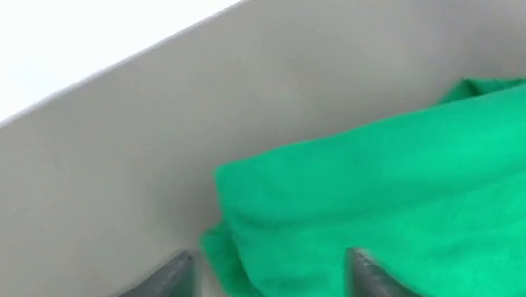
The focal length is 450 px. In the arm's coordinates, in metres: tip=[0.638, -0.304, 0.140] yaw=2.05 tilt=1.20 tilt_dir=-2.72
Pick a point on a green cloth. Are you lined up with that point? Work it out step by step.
Green cloth: at (477, 195)
Going straight down, the gripper lands at: (249, 295)
Error right in the image ≈ 0.131 m
Error up in the image ≈ 0.057 m
Image right, in the arm's axes = (cos(yaw), sin(yaw)) = (cos(2.05), sin(2.05)) = (-0.461, 0.887)
Image up, in the arm's axes = (-sin(yaw), cos(yaw)) = (-0.887, -0.461)
Move = error right * image right + error up * image up = 0.131 * (-0.461, 0.887) + 0.057 * (-0.887, -0.461) = (-0.111, 0.090) m
New position = tip + move = (0.638, -0.304) + (-0.111, 0.090) = (0.527, -0.214) m
Distance to move = sqrt((-0.111)^2 + 0.090^2) = 0.143 m
Lined up (within 0.02 m)? 0.143 >= 0.02, so no
